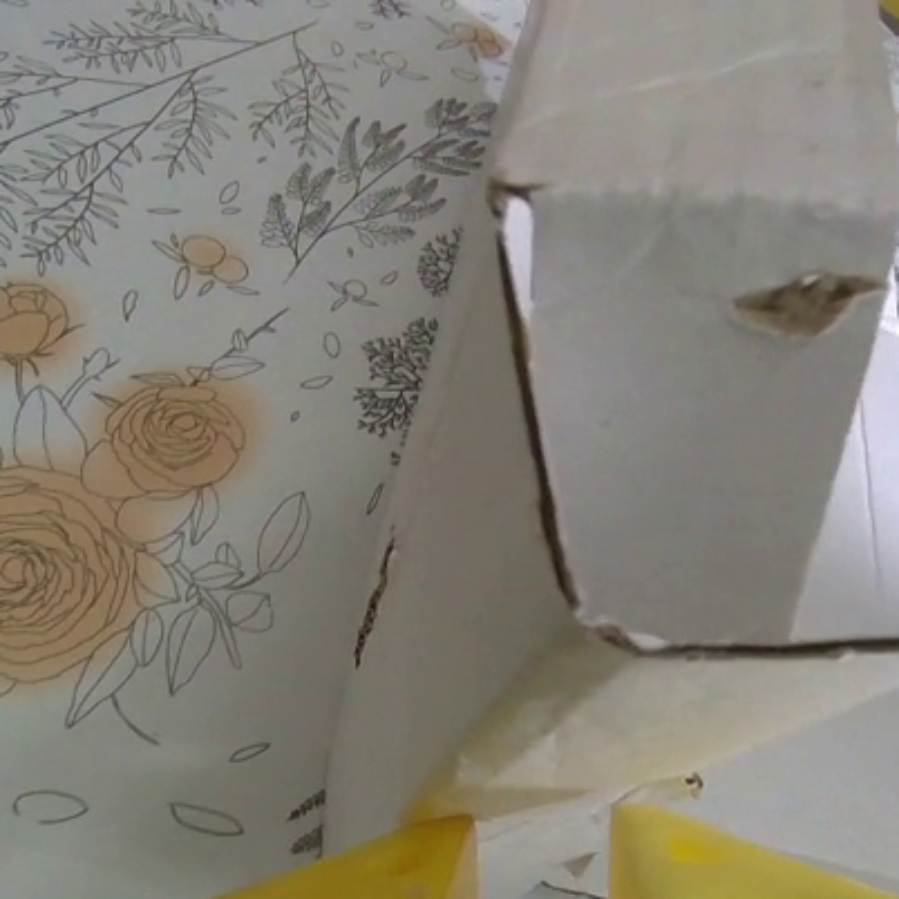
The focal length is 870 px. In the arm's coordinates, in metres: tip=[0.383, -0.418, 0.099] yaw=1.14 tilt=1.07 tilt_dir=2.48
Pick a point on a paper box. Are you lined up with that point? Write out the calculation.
Paper box: pixel (701, 443)
Spot straight below the gripper: (545, 852)
Offset right in the picture: about -0.008 m (as if seen from straight overhead; perspective puts the point's pixel right of the landing spot)
Offset up in the picture: about 0.017 m
Picture right, in the arm's axes = (cos(yaw), sin(yaw)) = (cos(1.14), sin(1.14)) = (0.418, 0.909)
Picture up, in the arm's axes = (-sin(yaw), cos(yaw)) = (-0.909, 0.418)
Move = offset right * picture right + offset up * picture up = -0.008 * (0.418, 0.909) + 0.017 * (-0.909, 0.418) = (-0.019, 0.000) m
Goal = tip + move = (0.383, -0.418) + (-0.019, 0.000) = (0.364, -0.418) m
Distance to move = sqrt((-0.019)^2 + 0.000^2) = 0.019 m
Lined up (within 0.02 m)? 0.019 < 0.02, so yes
